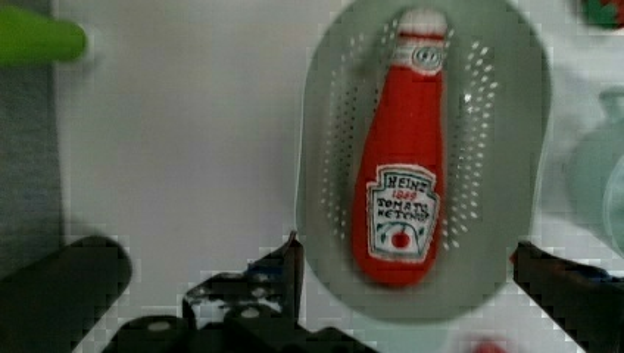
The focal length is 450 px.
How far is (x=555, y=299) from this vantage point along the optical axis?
14.3 cm

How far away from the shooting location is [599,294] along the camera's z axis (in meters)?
0.12

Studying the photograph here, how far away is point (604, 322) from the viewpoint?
12.0 cm

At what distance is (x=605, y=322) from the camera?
0.392 feet

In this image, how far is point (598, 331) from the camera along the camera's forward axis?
122 mm
